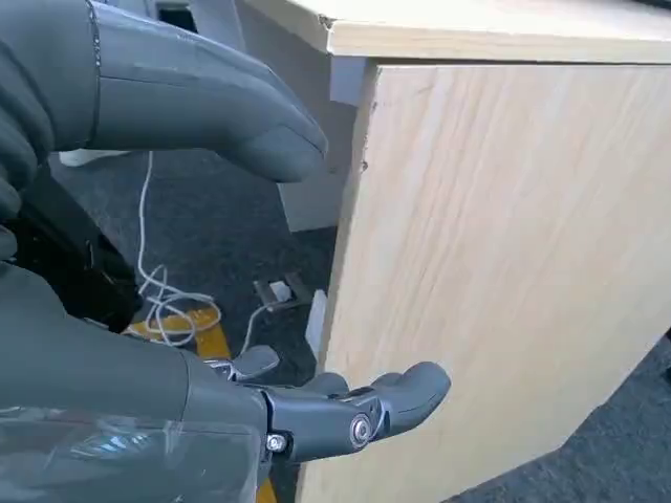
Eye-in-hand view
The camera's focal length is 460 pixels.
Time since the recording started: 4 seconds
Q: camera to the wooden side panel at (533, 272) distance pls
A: The wooden side panel at (533, 272) sits 15.9 in from the camera.
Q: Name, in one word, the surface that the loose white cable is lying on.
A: Floor
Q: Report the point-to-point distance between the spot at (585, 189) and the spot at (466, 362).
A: As the crow flies, the spot at (585, 189) to the spot at (466, 362) is 7.9 in.
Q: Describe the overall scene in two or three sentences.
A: A grey robotic hand reaches in from the left beside a piece of furniture with a light wood-grain finish. Behind it, a white cable lies in loose loops on a dark floor. Some yellow markings are also visible on the floor.
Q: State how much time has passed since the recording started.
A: 4 seconds have passed since the recording started.
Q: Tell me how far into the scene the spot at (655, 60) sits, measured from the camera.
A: Seen from the camera, the spot at (655, 60) lies at a depth of 11.6 in.
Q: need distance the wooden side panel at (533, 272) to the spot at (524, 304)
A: The wooden side panel at (533, 272) and the spot at (524, 304) sit about 1.8 in from each other.
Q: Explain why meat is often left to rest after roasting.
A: Resting lets the juices settle back through the meat, so it stays moist when it is cut.
